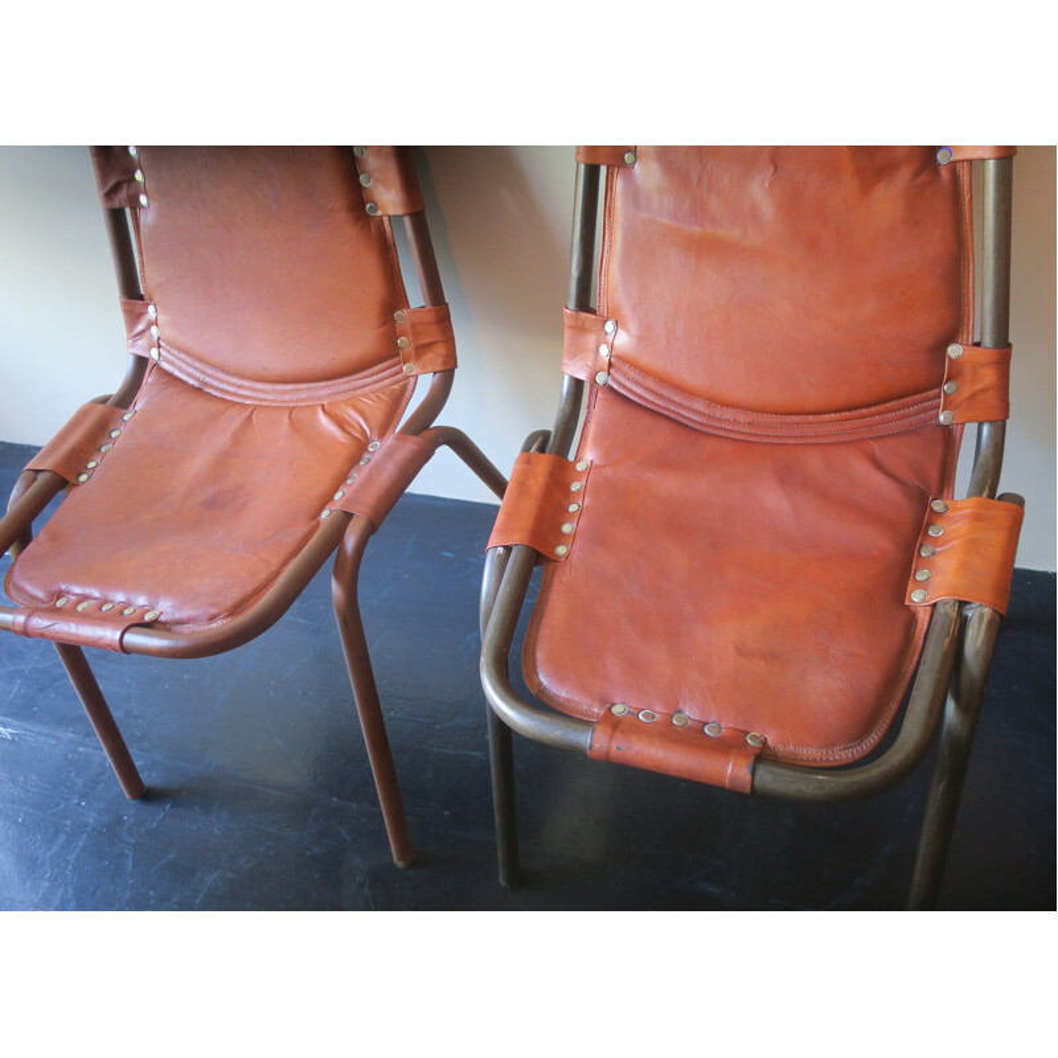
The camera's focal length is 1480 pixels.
The depth of the leather strap loop near <966, 553> is one hundred thirty-three centimetres.
The actual distance between the tubular metal frame near <940, 650> and the metal chair leg near <368, 691> is close to fifty-seven centimetres.
From where the picture was taken, the tubular metal frame near <940, 650> is about one hundred twenty-nine centimetres away.
The 3D distance between the spot at <377, 282> and the leather strap loop near <966, 553> comes to seventy centimetres.
